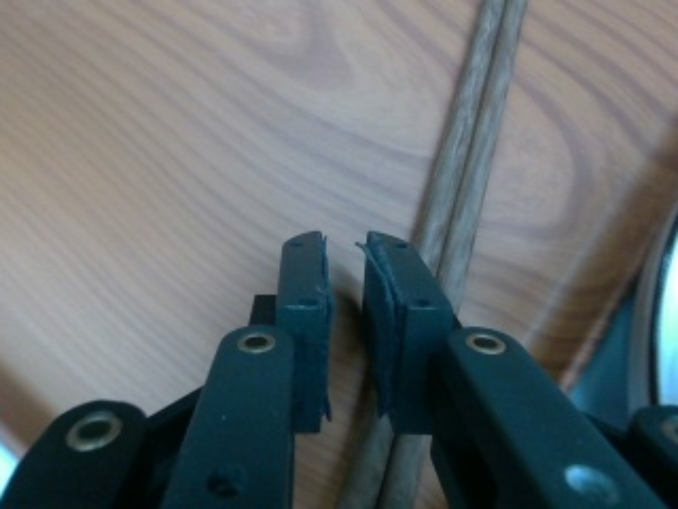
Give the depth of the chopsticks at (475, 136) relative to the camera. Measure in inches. 5.2 in
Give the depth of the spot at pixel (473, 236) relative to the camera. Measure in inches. 4.9 in
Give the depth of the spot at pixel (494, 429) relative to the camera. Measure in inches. 2.2 in
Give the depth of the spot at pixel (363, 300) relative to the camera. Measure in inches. 3.9 in
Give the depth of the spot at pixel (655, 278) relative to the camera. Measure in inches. 3.9 in
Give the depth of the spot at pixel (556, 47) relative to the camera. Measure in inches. 5.7 in
